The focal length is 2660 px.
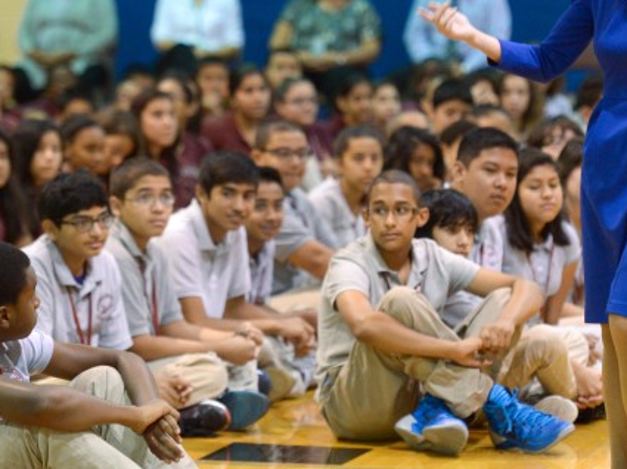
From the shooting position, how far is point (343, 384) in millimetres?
7585

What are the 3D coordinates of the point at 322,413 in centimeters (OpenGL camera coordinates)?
(3, -54, -796)

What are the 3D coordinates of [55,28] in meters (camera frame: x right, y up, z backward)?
(-1.73, 1.38, -17.85)

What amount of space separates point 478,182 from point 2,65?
9350mm

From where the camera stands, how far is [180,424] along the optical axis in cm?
776

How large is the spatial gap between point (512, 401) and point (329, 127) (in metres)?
7.52

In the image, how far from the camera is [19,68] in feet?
56.6

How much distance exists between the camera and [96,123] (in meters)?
11.0

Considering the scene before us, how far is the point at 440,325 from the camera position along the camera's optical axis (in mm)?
7413

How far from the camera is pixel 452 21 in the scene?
245 inches

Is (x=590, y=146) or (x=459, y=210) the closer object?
(x=590, y=146)

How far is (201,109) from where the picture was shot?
47.2 feet

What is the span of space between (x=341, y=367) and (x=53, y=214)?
975 mm

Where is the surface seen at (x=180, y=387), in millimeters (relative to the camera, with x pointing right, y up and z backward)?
(-384, -441, -7689)

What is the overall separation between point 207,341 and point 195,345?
0.10m

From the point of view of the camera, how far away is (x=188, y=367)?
7.81 metres

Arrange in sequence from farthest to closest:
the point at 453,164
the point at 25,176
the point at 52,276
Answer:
the point at 25,176 > the point at 453,164 > the point at 52,276

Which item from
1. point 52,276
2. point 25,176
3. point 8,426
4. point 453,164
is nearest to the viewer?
point 8,426

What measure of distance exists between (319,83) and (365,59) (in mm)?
346

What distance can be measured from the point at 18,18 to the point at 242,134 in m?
6.20

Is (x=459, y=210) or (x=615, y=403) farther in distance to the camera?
(x=459, y=210)

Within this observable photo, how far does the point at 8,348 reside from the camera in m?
5.52

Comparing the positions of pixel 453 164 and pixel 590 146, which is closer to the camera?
pixel 590 146
